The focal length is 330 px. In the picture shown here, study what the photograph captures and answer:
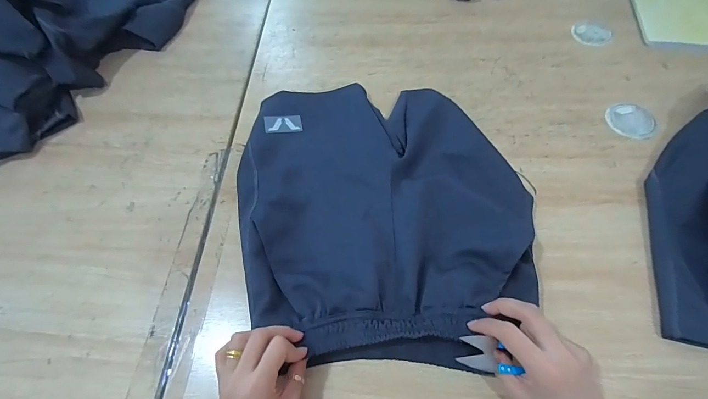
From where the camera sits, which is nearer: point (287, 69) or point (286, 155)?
point (286, 155)

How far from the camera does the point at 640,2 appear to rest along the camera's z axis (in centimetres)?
60.0

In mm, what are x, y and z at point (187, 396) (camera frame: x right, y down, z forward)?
(-177, 209, 352)

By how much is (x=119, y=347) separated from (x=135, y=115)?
14.10 inches

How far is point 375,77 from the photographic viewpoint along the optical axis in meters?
0.557

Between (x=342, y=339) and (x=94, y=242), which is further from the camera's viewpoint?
(x=94, y=242)

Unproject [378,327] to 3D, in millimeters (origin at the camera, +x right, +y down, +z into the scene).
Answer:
(26, 135, 350)

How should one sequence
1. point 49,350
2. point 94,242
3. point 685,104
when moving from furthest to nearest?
1. point 685,104
2. point 94,242
3. point 49,350

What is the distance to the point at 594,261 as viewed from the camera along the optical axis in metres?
0.389

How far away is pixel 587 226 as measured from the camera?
1.357ft

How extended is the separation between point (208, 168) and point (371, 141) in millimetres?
244

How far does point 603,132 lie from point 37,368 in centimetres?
78.2

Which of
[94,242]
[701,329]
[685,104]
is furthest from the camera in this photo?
[685,104]

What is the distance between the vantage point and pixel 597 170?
1.498 ft

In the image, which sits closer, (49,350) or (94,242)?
(49,350)

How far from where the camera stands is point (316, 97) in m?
0.517

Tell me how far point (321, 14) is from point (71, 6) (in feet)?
1.345

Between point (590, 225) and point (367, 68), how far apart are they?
15.97 inches

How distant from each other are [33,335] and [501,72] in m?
0.745

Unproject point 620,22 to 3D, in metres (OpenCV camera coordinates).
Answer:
(0.473, -0.313, 0.586)

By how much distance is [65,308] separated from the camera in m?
0.402

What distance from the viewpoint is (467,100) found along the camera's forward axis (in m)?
0.525

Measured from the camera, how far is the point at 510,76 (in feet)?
1.796
